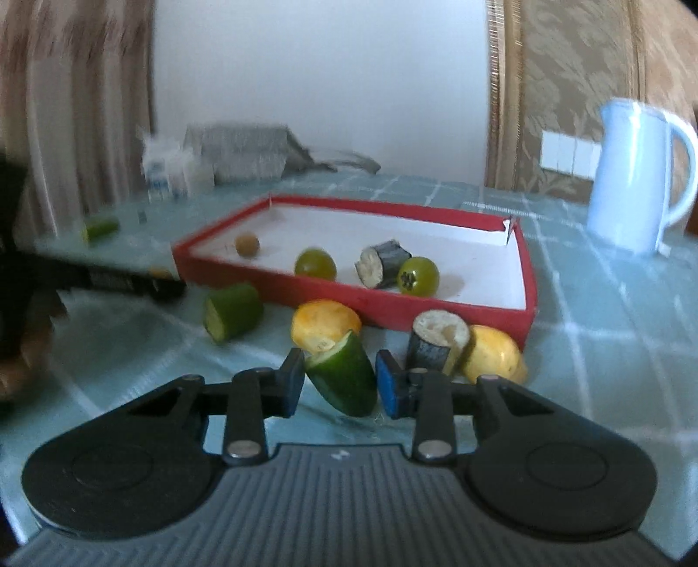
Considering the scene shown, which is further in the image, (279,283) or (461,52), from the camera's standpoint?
(461,52)

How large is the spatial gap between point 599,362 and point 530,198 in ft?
1.581

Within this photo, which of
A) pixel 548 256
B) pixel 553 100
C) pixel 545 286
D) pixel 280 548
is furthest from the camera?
pixel 553 100

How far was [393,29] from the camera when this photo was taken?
2.181ft

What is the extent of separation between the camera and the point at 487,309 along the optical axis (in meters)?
0.186

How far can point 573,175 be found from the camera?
0.589 meters

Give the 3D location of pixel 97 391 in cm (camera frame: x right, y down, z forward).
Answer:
(-16.2, 7.6, 16.3)

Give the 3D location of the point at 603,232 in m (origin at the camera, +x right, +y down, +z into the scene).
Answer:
(0.415, -0.070, 0.383)

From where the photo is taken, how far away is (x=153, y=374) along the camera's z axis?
18.4 centimetres

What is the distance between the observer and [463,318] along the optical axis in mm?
192

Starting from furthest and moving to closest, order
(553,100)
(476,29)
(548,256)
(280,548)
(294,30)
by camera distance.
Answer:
(294,30) > (476,29) > (553,100) > (548,256) > (280,548)

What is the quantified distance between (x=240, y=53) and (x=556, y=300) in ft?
3.576

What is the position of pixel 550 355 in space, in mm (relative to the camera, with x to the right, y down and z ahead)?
(150, 55, 191)

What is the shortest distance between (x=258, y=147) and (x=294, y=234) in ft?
1.209

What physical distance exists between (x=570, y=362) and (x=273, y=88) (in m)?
1.002

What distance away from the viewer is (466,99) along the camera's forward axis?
0.690 metres

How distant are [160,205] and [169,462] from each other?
0.639 m

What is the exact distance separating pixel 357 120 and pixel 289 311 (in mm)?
740

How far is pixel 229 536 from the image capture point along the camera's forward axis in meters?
0.034

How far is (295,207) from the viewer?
42.5cm

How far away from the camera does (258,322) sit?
23.5 centimetres

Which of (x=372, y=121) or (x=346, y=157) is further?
(x=372, y=121)

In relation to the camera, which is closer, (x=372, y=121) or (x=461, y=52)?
(x=461, y=52)
